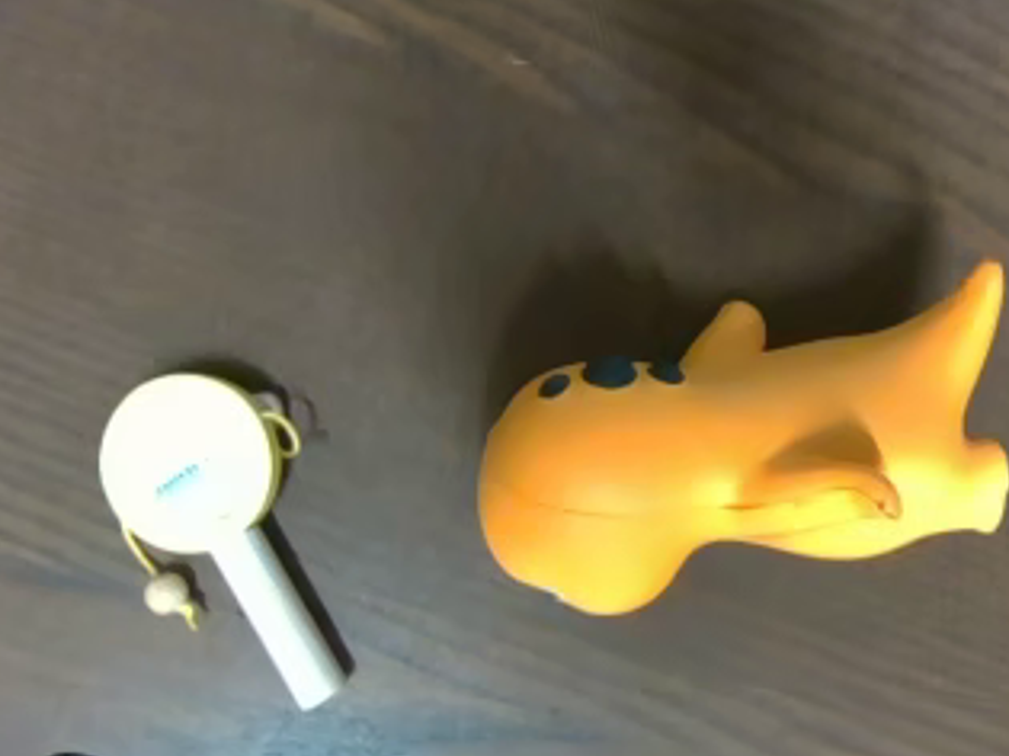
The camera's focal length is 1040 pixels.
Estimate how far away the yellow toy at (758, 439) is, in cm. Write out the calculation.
Physical span ≈ 13.1 cm
Edges: (480, 501), (971, 392)
Span in pixels = √((971 - 480)² + (501 - 392)²) = 503 px
Distance = focal length · physical span / span in pixels = 1040 · 13.1 / 503 = 27.1 cm
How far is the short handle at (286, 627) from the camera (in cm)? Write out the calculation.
Physical span ≈ 5.2 cm
Edges: (232, 536), (326, 696)
Span in pixels = √((326 - 232)² + (696 - 536)²) = 186 px
Distance = focal length · physical span / span in pixels = 1040 · 5.2 / 186 = 29.1 cm
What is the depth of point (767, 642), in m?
0.319
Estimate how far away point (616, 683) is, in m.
0.313
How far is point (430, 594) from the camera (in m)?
0.309
